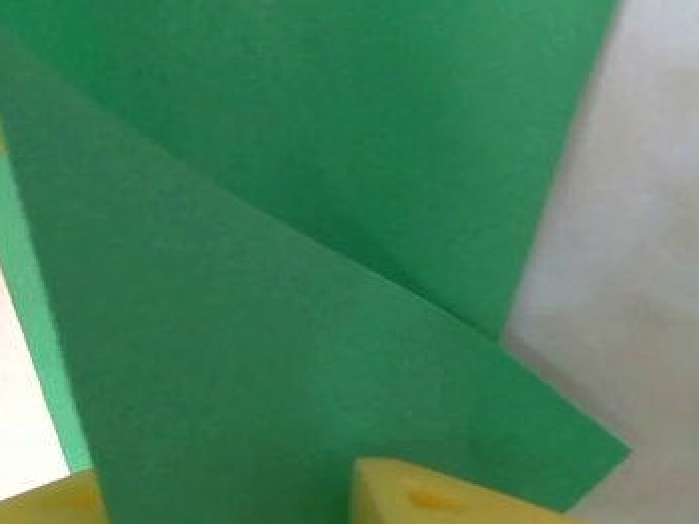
Q1. Based on the wrist camera, what up or down move of the end effector aligns it with the green paper near x=240, y=358?
A1. Around 1.0in up, I think.

